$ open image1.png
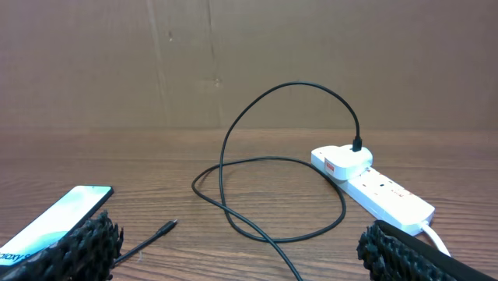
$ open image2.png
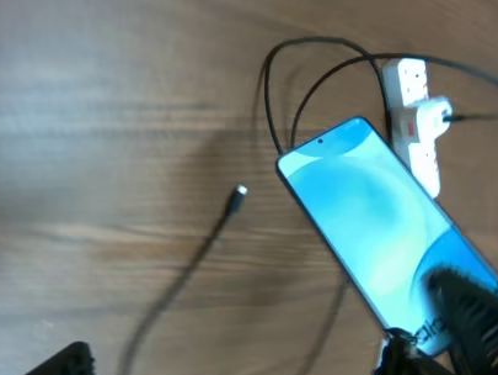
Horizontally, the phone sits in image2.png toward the right.
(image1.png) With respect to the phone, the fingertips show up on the right side of the frame.
